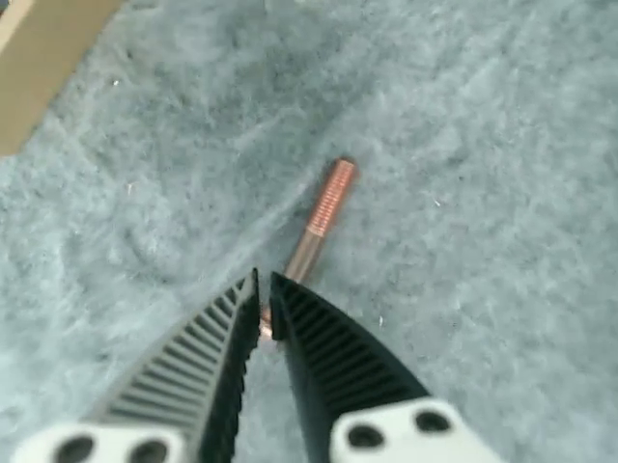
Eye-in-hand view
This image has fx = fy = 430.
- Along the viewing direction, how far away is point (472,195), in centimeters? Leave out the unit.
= 16.5
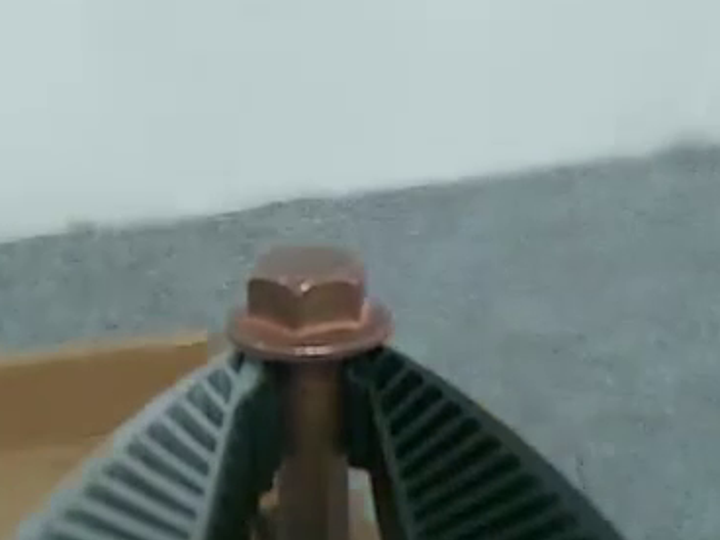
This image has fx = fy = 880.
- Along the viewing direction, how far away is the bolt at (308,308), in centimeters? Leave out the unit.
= 11.4
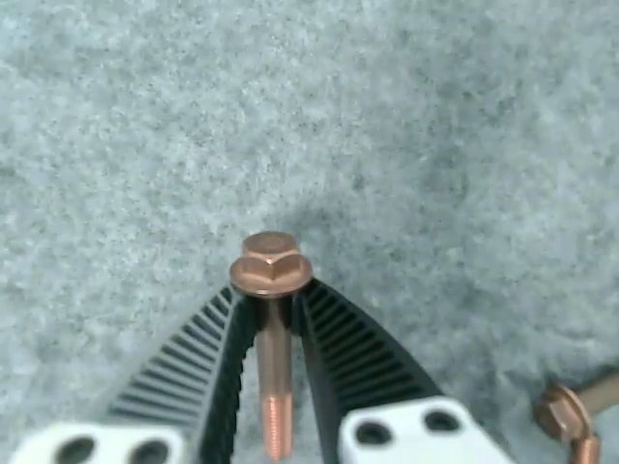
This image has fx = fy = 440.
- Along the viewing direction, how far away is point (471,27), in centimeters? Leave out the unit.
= 15.1
